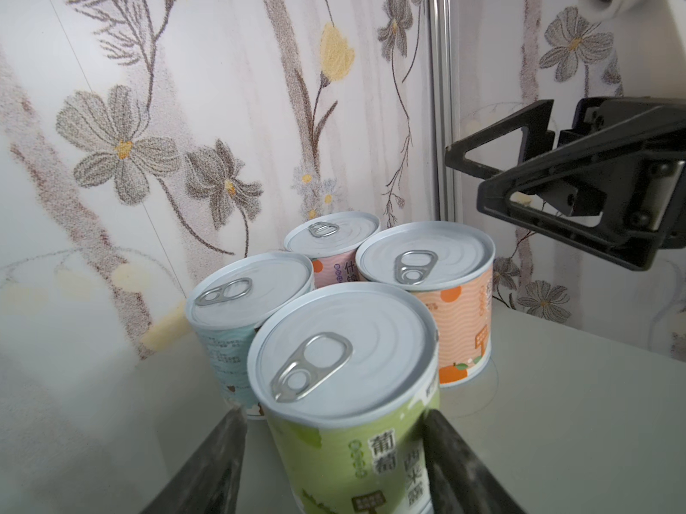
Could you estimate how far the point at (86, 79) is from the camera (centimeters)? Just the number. 24.7
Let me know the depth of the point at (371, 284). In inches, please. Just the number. 5.5
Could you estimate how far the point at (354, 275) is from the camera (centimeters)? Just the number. 18.8
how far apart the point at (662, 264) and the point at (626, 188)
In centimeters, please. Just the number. 58.3
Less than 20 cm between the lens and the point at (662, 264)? No.
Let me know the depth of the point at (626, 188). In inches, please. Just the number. 5.2
